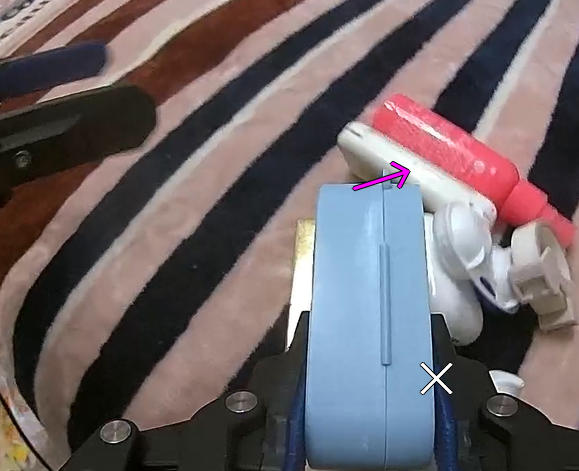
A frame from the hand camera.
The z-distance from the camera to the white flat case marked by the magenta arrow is 0.182m.
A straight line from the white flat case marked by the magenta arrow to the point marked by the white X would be 0.115m long.
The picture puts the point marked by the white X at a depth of 0.087m.
